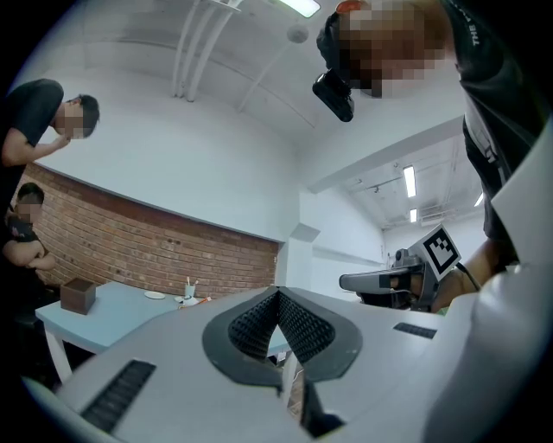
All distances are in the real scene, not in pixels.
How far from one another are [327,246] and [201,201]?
1.87 metres

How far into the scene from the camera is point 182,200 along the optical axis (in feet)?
3.09

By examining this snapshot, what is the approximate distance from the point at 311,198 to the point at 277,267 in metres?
0.95

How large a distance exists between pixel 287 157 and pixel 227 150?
37.30 inches

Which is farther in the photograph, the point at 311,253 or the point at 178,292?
the point at 311,253

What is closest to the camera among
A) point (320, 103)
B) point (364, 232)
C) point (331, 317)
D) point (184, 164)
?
point (331, 317)

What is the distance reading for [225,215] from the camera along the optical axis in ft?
3.77

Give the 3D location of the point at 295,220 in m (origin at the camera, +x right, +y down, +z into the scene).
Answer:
(0.215, -0.029, 1.442)

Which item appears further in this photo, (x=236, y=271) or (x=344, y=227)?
(x=344, y=227)

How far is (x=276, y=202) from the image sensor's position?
155.2 centimetres

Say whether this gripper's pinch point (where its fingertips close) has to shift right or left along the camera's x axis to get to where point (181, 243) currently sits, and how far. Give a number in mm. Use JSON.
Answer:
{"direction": "left", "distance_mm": 833}

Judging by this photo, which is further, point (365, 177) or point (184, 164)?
point (365, 177)

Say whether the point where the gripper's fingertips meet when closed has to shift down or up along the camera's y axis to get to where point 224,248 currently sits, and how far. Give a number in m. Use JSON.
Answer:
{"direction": "down", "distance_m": 0.198}

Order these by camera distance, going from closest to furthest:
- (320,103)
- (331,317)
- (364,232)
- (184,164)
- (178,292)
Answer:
(331,317) → (178,292) → (184,164) → (320,103) → (364,232)

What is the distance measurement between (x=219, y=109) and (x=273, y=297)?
2.13m

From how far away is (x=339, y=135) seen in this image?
1391 mm

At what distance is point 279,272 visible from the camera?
143.3 cm

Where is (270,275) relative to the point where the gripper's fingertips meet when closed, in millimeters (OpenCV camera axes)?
(-74, 555, 1335)

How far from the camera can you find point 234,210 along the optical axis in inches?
47.68

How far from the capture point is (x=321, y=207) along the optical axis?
216.9 centimetres

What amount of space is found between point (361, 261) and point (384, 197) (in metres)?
1.98

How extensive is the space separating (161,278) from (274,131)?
2377 millimetres

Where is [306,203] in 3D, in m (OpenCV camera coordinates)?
(0.356, -0.229, 1.539)

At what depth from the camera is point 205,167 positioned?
1.11 metres

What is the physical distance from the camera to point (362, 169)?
1.22 metres

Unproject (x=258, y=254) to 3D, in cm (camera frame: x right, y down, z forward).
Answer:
(-19.7, 35.4, 141.5)

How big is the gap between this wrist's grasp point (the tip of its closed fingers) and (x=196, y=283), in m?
1.11
